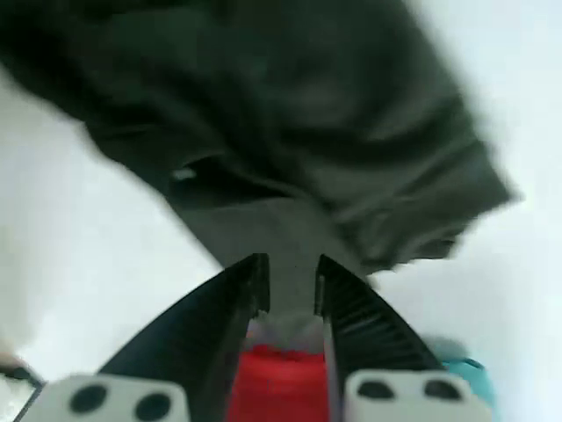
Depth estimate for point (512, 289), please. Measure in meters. 0.202m.
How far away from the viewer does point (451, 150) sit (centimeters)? 15.4cm.
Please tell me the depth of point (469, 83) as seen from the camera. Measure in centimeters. 16.1cm.
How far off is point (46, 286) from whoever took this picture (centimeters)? 20.9cm.
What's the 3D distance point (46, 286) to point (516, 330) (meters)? 0.250m.
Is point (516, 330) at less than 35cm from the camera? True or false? True.
